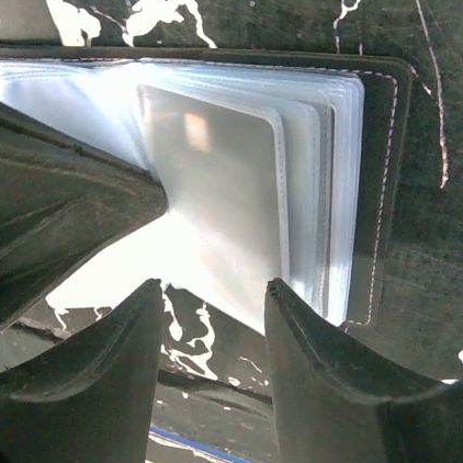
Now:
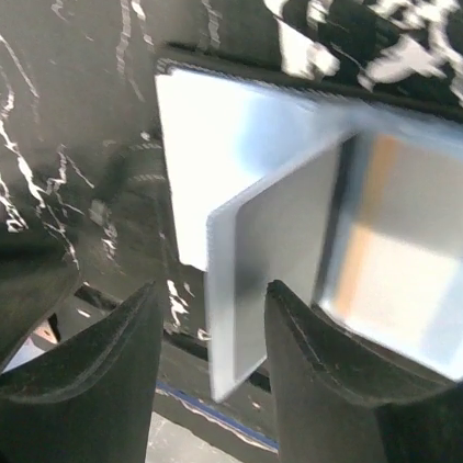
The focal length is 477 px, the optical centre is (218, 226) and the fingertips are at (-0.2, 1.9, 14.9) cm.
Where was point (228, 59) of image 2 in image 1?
[15, 44]
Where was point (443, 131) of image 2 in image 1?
[198, 70]
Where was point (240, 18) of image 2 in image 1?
out of view
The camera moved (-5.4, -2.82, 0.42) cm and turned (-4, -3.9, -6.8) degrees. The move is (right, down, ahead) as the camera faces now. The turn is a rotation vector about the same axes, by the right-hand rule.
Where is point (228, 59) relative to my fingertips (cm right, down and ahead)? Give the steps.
Same point in image 1: (15, 44)
Lens distortion: small
Without the rotation = (15, 44) rotated by (4, 3.9, 6.8) degrees = (71, -11)
Parallax in x = 71 − 228 = -157 px
Pixels from centre = 71 − 218 = -147 px
Depth = (focal length × move right − pixels from centre × move ahead) / parallax = (477 × (-5.4) − (-147) × 0.42) / (-157) = (-2575.8 − (-61.74)) / (-157) = -2514.06 / (-157) = 16.0 cm
Right of the camera = (x − centre x) × depth / focal length = (228 − 218) × 16.0 / 477 = 0.3 cm
Down from the camera = (y − centre y) × depth / focal length = (59 − 226) × 16.0 / 477 = -5.6 cm
Offset = (right, down, depth) − fingertips = (0.3, -5.6, 16.0) − (-0.2, 1.9, 14.9) = (0.5, -7.5, 1.1) cm
Between the fingers? no
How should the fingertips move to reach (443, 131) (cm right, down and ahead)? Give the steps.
Same point in image 1: (198, 70)
Lens distortion: small
Without the rotation = (198, 70) rotated by (4, 3.9, 6.8) degrees = (251, 33)
Parallax in x = 251 − 443 = -192 px
Pixels from centre = 251 − 218 = 33 px
Depth = (focal length × move right − pixels from centre × move ahead) / parallax = (477 × (-5.4) − 33 × 0.42) / (-192) = (-2575.8 − 13.86) / (-192) = -2589.66 / (-192) = 13.5 cm
Right of the camera = (x − centre x) × depth / focal length = (443 − 218) × 13.5 / 477 = 6.4 cm
Down from the camera = (y − centre y) × depth / focal length = (131 − 226) × 13.5 / 477 = -2.7 cm
Offset = (right, down, depth) − fingertips = (6.4, -2.7, 13.5) − (-0.2, 1.9, 14.9) = (6.6, -4.6, -1.4) cm
Between the fingers? no
